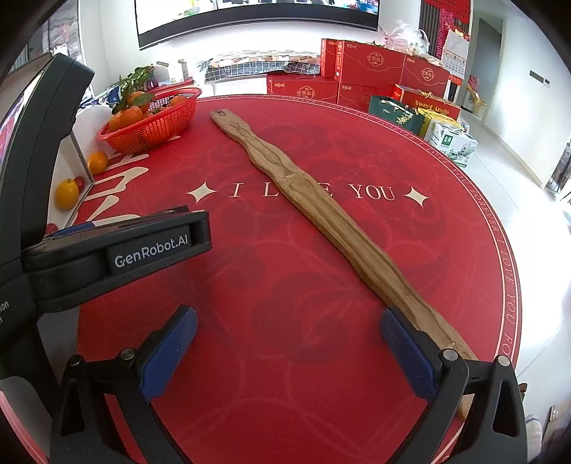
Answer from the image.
From where the picture was taken, the spot at 276,122 is about 26.1cm away.
The direct distance between the spot at 393,351 and the spot at 402,364 works out to 1.2cm.
The estimated depth of the spot at 393,351 from the camera is 8.9cm.
From where the picture was taken, the spot at 243,266 is about 13.2cm away.
The picture puts the spot at 402,364 at a depth of 7.8cm.
